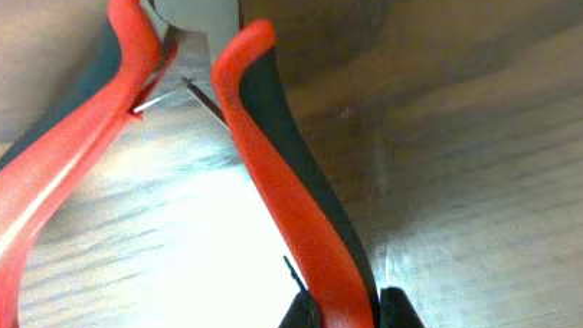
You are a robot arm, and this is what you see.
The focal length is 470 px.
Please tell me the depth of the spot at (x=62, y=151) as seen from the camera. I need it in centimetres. 9.1cm
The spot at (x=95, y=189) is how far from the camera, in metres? 0.108m
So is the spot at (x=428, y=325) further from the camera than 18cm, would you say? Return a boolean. false
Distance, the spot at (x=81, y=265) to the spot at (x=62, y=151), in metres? 0.038m
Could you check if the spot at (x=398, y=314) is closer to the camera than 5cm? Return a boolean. false
